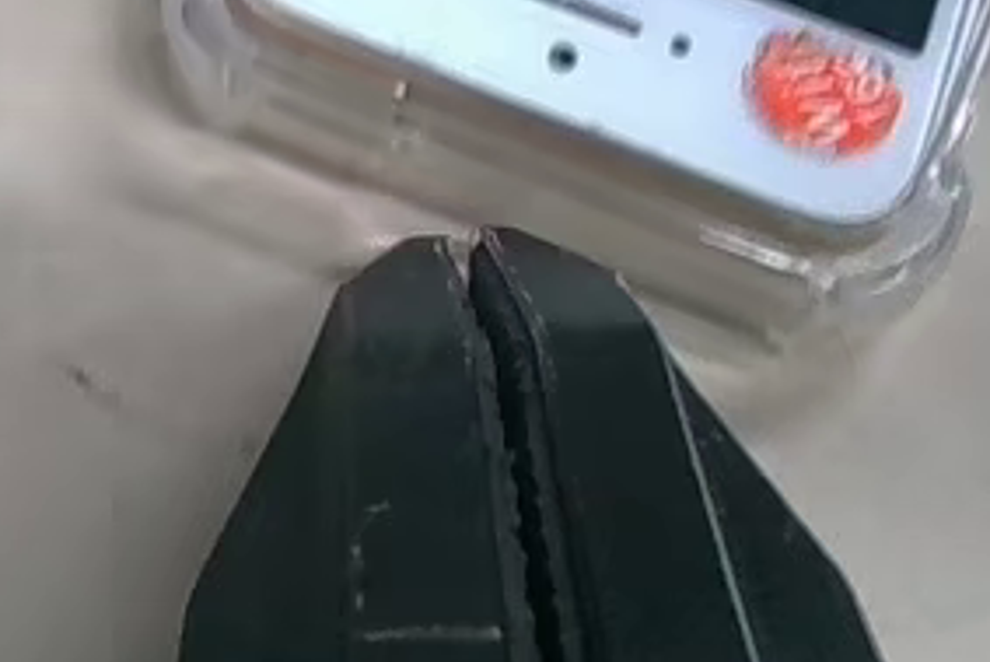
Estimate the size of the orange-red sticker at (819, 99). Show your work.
True size ≈ 1.2 cm
Edge pixels: (751, 69), (892, 131)
Apparent size = √((892 − 751)² + (131 − 69)²) = 154 px
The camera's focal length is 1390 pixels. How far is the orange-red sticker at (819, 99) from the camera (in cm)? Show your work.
Distance = focal length × true size / apparent size = 1390 × 1.2 / 154 = 10.8 cm
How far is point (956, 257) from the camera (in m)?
0.11
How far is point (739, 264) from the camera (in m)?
0.10
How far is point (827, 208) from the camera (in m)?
0.10
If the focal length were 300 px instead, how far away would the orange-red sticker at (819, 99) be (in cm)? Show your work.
Distance = focal length × true size / apparent size = 300 × 1.2 / 154 = 2.3 cm
